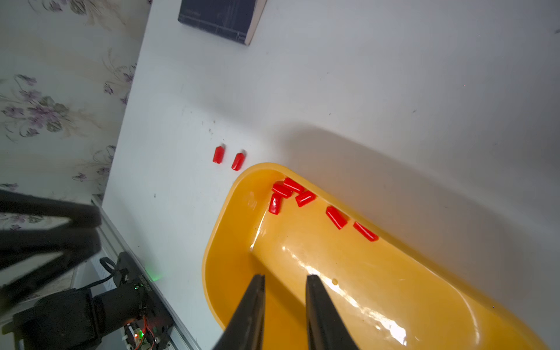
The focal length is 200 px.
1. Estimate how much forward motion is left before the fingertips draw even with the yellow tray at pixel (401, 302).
Approx. 0.047 m
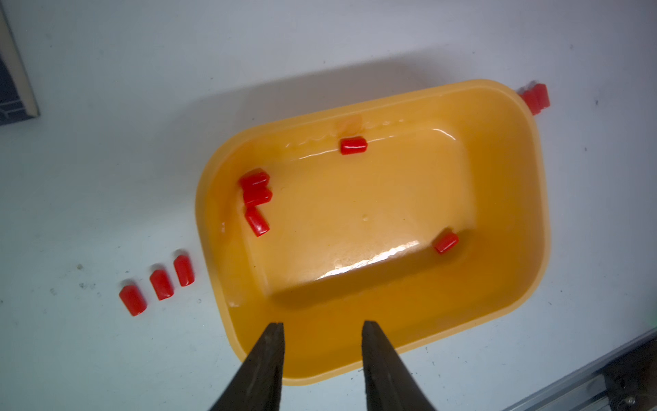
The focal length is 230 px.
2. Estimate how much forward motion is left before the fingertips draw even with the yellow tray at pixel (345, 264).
Approx. 0.108 m
